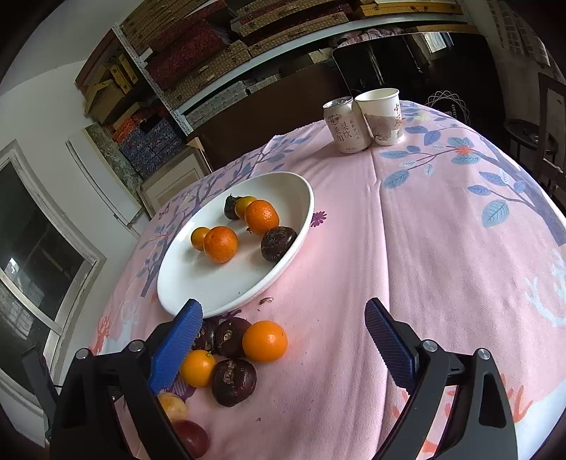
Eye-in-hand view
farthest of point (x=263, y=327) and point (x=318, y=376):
point (x=263, y=327)
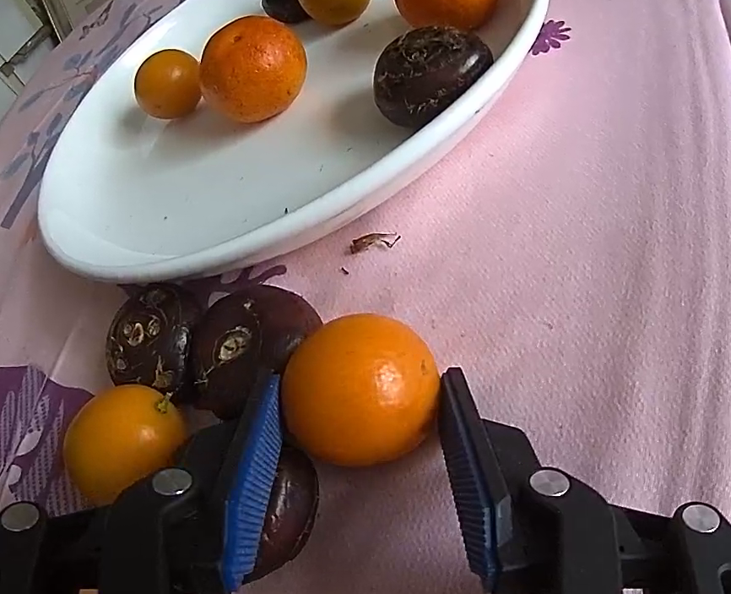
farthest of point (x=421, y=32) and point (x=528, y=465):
point (x=421, y=32)
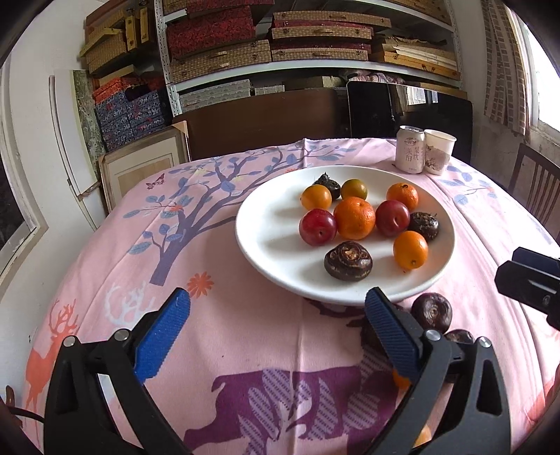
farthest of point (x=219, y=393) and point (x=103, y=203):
point (x=103, y=203)
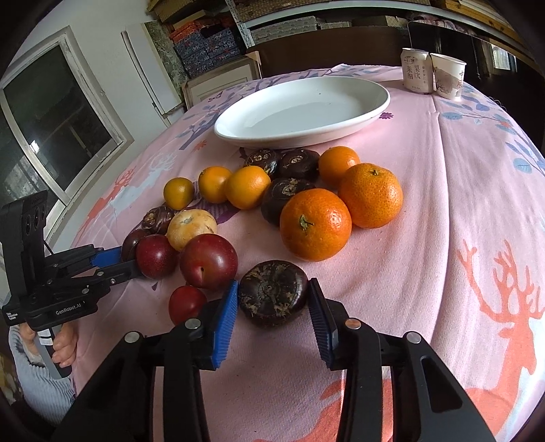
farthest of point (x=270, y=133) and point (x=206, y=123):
point (x=206, y=123)
